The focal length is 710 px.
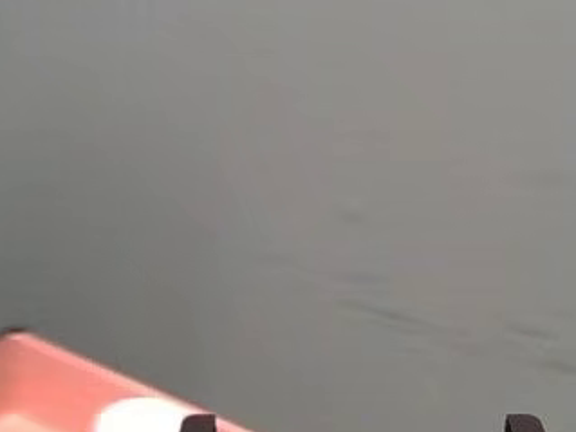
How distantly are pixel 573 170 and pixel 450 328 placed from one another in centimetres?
12.9

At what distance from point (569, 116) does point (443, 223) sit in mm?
101

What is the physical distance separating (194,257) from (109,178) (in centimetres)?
9.6

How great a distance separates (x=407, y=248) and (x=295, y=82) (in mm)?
134

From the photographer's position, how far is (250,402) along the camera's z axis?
0.553 m

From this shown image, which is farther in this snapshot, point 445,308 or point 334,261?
point 334,261

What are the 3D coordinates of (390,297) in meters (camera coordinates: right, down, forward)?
(0.070, 0.055, 0.478)

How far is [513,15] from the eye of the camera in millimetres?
404

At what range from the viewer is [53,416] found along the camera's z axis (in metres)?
0.442

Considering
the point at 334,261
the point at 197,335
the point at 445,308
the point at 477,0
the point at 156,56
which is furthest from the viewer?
the point at 197,335

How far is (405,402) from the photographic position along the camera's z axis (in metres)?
0.490

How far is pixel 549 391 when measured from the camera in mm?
440

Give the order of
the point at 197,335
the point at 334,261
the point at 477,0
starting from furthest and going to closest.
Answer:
the point at 197,335
the point at 334,261
the point at 477,0

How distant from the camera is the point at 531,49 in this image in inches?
15.85

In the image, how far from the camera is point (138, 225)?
569mm

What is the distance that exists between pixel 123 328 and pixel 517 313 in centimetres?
32.4

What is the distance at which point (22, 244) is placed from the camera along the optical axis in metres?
0.636

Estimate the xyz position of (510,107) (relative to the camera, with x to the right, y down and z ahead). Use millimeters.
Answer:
(132, -64, 415)

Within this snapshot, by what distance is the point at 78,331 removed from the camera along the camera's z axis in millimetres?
626

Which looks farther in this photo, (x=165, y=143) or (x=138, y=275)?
(x=138, y=275)

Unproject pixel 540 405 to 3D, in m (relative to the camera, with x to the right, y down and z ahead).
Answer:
(0.161, 0.121, 0.444)

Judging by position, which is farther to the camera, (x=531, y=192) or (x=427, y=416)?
(x=427, y=416)

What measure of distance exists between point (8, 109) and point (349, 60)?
31.4cm
